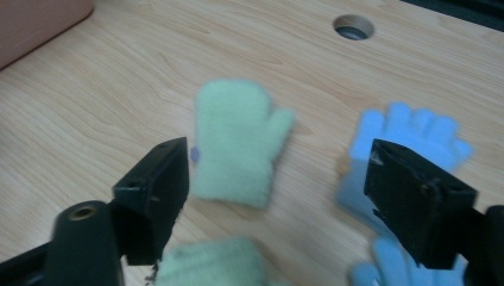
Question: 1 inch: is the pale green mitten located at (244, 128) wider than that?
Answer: Yes

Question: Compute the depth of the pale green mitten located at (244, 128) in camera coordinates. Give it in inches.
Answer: Somewhere near 8.4 inches.

